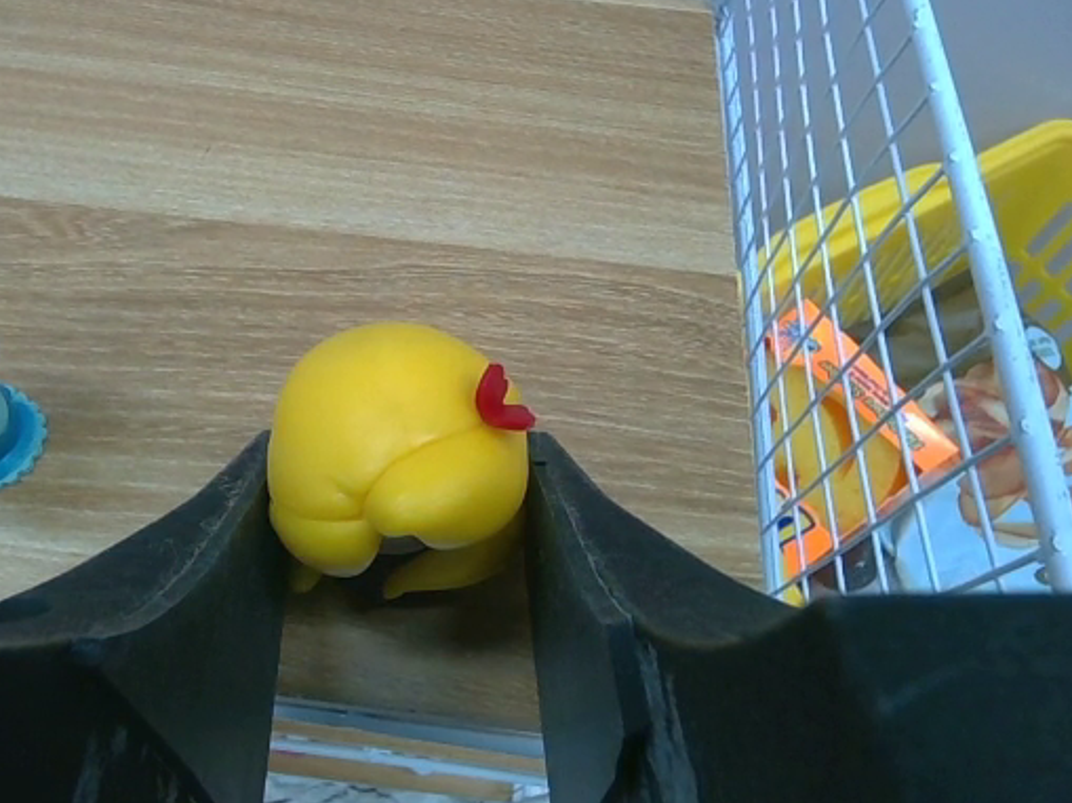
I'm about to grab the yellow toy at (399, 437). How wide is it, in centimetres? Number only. 3.7
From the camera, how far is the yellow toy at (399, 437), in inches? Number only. 4.3
